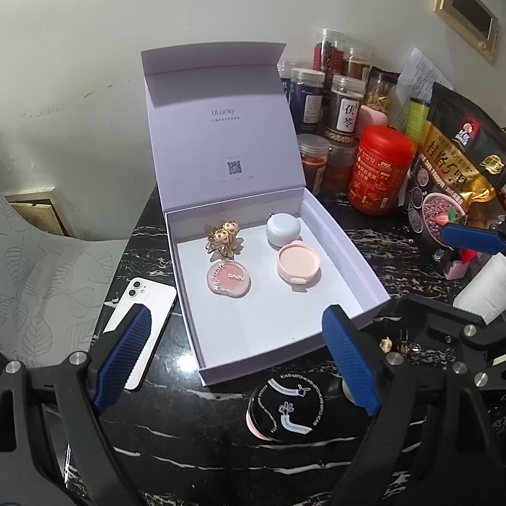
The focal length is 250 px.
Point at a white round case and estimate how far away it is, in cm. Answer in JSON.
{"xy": [283, 229], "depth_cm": 34.9}
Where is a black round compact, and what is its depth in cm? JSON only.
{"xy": [285, 410], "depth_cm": 17.3}
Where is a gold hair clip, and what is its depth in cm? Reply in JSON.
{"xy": [223, 237], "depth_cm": 33.3}
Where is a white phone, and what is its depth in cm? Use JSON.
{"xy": [155, 303], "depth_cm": 29.7}
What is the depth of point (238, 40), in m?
0.387
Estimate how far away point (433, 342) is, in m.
0.250
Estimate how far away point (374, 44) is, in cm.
35.1
